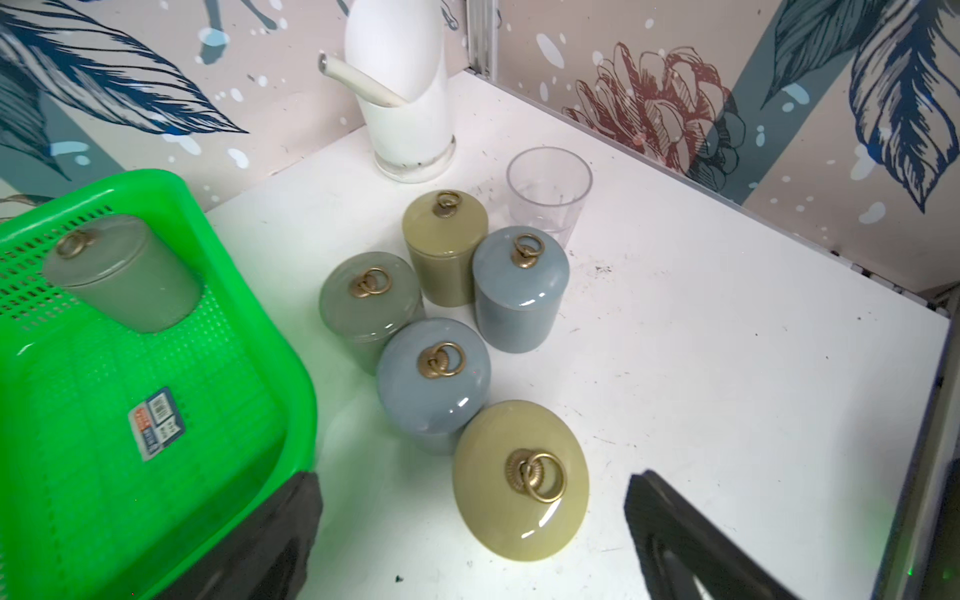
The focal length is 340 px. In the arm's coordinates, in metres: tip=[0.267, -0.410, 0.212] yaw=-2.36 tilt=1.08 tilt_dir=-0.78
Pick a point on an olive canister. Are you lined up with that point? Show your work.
Olive canister: at (518, 481)
Spot straight below the gripper: (479, 513)
Offset right in the image: about 0.023 m
Offset up in the image: about 0.014 m
Image right, in the arm's axes = (cos(yaw), sin(yaw)) = (cos(-2.36), sin(-2.36)) = (-0.710, -0.704)
Image up, in the arm's axes = (-sin(yaw), cos(yaw)) = (0.704, -0.710)
Move = offset right * image right + offset up * image up = 0.023 * (-0.710, -0.704) + 0.014 * (0.704, -0.710) = (-0.006, -0.026) m
Goal = tip + move = (0.267, -0.410) + (-0.006, -0.026) = (0.261, -0.436) m
Length of the move = sqrt((-0.006)^2 + (-0.026)^2) = 0.027 m
Lined up (within 0.02 m)? 0.027 >= 0.02, so no
